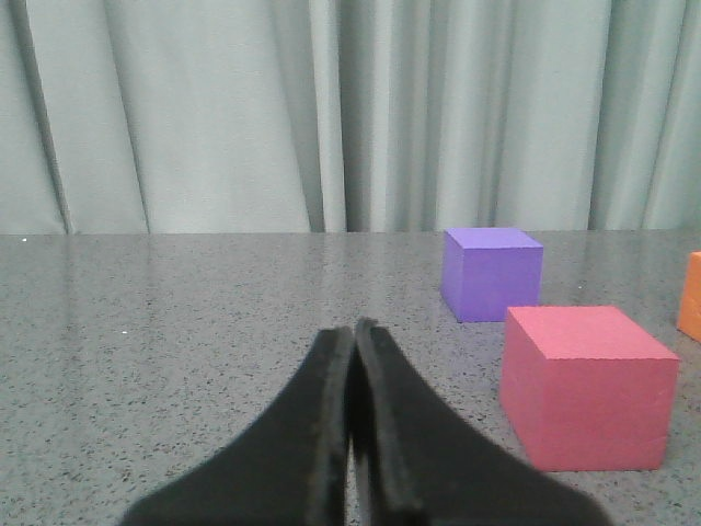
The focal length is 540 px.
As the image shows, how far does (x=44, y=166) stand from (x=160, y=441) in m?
0.480

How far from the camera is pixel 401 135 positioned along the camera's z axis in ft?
2.129

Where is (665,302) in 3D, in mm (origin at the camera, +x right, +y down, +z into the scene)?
(261, 53, 450)

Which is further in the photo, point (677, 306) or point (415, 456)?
point (677, 306)

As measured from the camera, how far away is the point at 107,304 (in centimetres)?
44.5

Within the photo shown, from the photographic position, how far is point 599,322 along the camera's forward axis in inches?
10.70

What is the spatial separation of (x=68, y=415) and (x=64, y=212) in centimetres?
42.6

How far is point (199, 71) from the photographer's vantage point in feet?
1.993

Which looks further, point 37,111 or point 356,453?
point 37,111

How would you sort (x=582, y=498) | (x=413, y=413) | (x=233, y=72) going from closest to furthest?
(x=582, y=498), (x=413, y=413), (x=233, y=72)

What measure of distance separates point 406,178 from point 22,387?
1.544 ft

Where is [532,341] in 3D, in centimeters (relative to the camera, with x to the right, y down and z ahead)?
(8.5, 4.8, 25.4)

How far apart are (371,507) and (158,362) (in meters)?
0.308

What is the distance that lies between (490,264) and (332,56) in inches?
12.63

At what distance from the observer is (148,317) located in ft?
1.380

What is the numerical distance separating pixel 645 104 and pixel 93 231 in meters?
0.677

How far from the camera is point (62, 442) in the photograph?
27.2 centimetres

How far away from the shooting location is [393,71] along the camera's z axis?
2.004 ft

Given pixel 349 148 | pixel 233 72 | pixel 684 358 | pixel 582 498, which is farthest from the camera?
pixel 349 148

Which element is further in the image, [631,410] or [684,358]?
[684,358]

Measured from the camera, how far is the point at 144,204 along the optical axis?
2.151 feet

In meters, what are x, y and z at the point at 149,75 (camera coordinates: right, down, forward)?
(-0.228, -0.184, 0.610)

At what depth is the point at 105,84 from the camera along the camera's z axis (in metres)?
0.601
